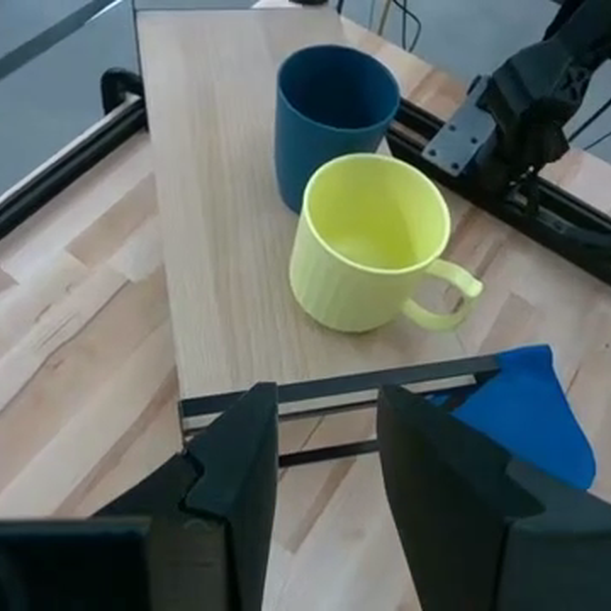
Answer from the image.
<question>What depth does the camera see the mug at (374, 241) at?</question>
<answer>Approximately 37.9 cm</answer>
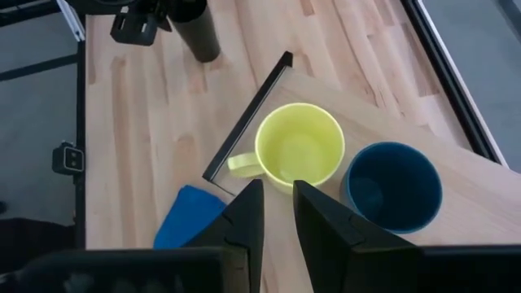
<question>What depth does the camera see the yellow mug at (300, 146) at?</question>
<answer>Approximately 33.3 cm</answer>
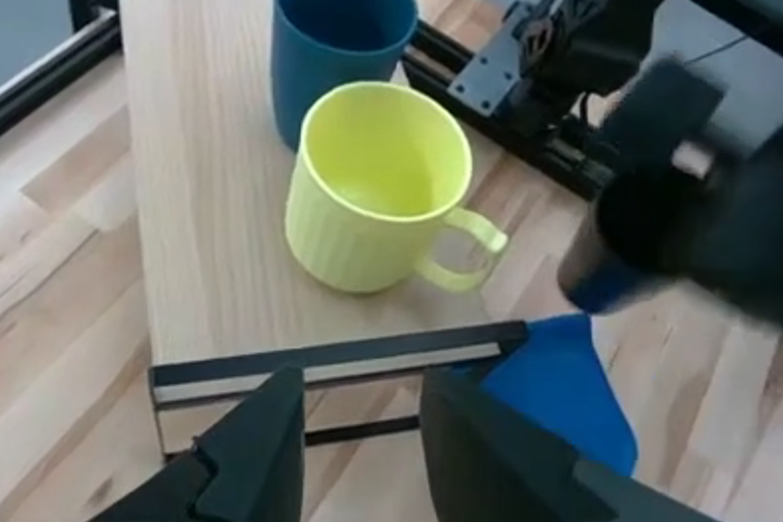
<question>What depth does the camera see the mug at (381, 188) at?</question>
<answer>Approximately 37.8 cm</answer>
